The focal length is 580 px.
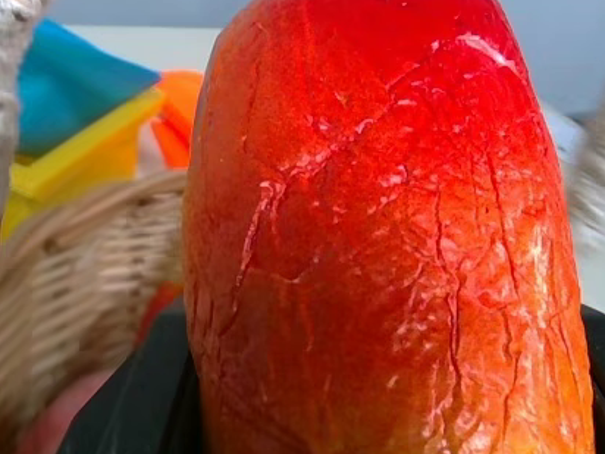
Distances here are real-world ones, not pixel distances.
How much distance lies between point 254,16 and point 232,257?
32 mm

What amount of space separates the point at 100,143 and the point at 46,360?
12.9 centimetres

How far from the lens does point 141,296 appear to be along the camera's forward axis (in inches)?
9.17

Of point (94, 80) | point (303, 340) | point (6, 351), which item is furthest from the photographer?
point (94, 80)

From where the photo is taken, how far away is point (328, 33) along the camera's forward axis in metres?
0.067

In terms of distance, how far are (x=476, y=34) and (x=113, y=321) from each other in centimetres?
18.9

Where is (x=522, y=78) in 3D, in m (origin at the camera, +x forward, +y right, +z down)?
(0.070, 0.026, -0.018)

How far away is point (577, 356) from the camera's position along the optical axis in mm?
61

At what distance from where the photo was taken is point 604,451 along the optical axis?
6.1 centimetres

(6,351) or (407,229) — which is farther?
(6,351)

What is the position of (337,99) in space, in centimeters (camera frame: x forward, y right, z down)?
(6.3, 0.4, -1.4)

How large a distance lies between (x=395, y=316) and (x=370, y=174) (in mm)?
15

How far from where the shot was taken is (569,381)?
5.9cm

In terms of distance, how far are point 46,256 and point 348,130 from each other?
0.162 metres

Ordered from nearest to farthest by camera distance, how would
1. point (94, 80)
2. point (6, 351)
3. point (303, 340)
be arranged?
1. point (303, 340)
2. point (6, 351)
3. point (94, 80)

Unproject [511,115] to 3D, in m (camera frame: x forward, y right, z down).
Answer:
(0.065, 0.023, -0.012)

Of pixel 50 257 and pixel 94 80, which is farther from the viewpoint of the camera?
pixel 94 80

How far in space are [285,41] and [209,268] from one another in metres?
0.027

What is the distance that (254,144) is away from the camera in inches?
2.47

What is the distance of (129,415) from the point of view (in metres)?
0.060

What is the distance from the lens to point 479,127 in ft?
0.206

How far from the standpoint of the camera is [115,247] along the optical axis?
22.2cm

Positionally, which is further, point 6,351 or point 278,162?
point 6,351
